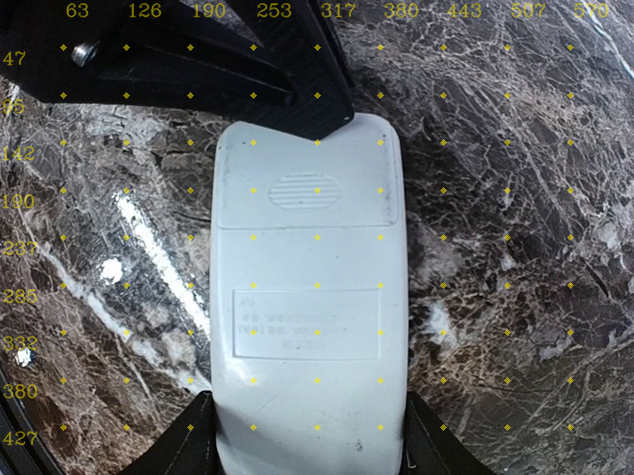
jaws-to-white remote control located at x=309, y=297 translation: 0.0 centimetres right / 3.8 centimetres up / 0.7 centimetres forward
